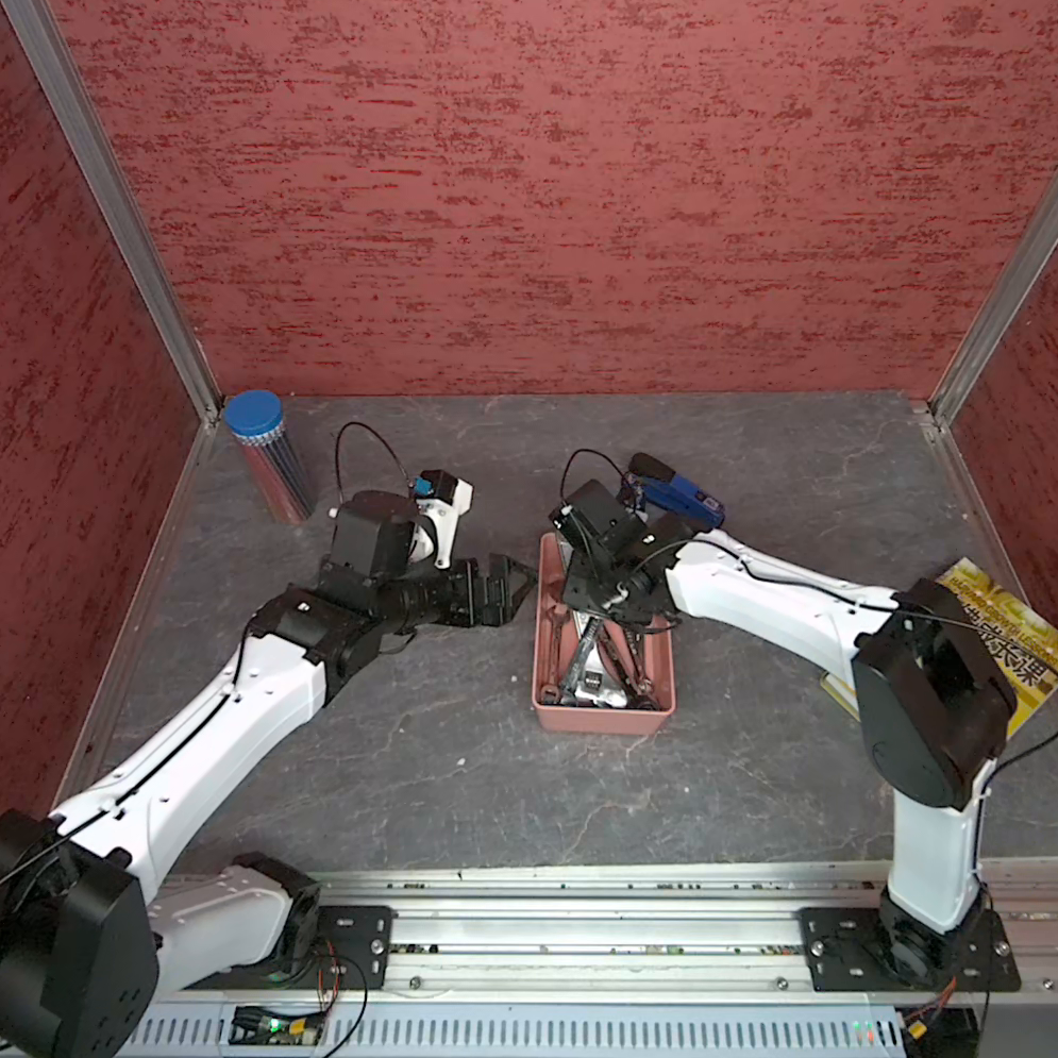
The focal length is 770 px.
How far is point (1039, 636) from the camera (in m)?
0.94
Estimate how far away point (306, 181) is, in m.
0.97
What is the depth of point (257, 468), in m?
0.98
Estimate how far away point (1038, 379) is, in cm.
105.7
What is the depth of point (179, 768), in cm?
46.6
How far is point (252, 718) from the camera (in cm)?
50.8
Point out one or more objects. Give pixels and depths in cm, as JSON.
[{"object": "blue capped pencil tube", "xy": [254, 419], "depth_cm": 93.7}]
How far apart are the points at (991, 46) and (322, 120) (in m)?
0.76
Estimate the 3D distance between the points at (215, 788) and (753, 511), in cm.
81.2
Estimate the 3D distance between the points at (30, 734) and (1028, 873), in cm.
109.8
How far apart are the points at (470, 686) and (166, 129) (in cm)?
76.5
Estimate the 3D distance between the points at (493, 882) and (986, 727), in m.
0.53
